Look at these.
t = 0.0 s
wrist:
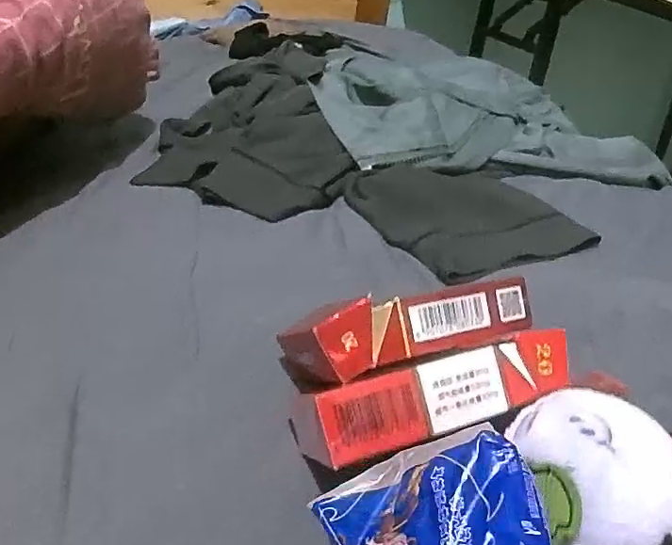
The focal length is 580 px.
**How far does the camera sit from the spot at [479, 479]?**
Close to 12.0 cm.

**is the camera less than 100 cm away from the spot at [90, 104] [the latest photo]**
Yes

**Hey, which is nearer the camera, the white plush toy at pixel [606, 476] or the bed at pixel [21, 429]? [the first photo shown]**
Looks like the white plush toy.

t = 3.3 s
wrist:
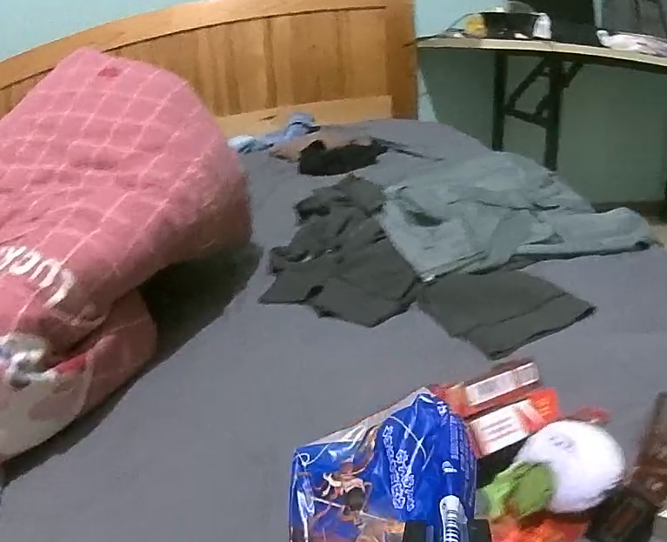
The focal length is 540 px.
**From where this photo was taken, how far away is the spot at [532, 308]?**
Somewhere near 50.3 cm.

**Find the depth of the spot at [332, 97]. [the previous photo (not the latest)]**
52.2 cm from the camera.

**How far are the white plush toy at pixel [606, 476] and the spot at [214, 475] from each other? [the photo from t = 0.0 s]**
Roughly 14.7 cm.

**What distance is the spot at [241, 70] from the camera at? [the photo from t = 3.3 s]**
Looks like 175.1 cm.

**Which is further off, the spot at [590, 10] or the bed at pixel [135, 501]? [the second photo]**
The spot at [590, 10] sits farther back.

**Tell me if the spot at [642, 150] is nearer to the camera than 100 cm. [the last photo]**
No

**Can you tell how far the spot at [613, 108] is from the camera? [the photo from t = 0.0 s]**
Around 215.8 cm.

